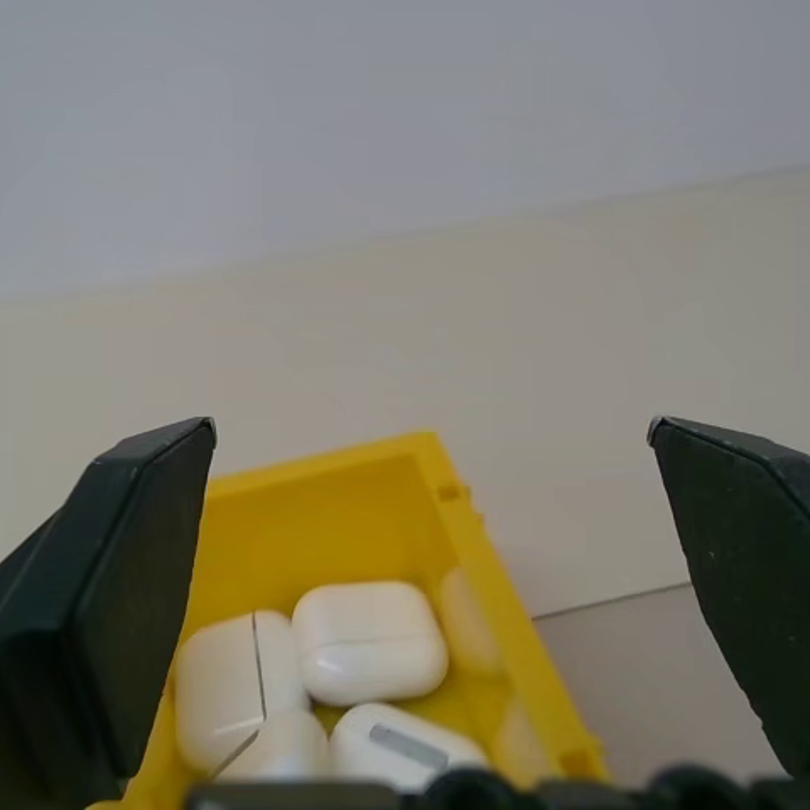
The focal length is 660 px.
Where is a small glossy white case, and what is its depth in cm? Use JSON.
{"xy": [367, 637], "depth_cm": 21.7}
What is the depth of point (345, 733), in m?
0.194
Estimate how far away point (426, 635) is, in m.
0.214
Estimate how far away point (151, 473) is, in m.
0.075
